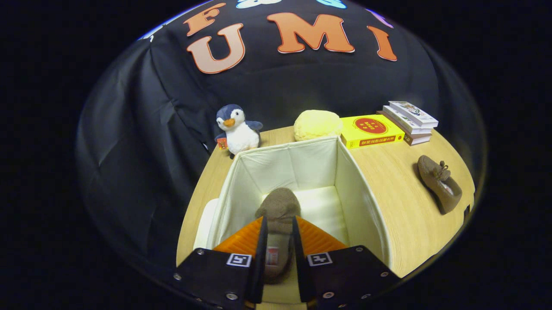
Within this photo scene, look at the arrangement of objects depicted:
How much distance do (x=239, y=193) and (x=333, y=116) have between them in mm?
372

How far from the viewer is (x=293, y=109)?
648mm

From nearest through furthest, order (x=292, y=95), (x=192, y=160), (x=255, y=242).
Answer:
(x=255, y=242) < (x=292, y=95) < (x=192, y=160)

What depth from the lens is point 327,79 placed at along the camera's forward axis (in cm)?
51.6

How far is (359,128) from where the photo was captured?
0.44m

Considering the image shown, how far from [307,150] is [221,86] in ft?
2.06

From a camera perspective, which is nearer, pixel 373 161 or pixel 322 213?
pixel 322 213

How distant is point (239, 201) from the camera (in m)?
0.22

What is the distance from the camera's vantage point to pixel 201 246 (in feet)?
0.78

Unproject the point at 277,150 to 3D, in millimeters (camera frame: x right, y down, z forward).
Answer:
(-4, -20, 256)

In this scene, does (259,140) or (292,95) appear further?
(292,95)

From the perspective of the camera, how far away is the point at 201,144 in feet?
2.82

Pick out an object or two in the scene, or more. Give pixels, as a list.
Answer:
- open white storage box (364, 202)

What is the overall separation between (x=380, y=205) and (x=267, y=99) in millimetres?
654

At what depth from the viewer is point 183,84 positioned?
53.9 centimetres

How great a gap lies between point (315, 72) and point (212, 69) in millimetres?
494

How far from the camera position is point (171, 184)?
0.67 m

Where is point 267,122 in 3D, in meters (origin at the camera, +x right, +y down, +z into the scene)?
(-0.066, -0.231, 0.714)
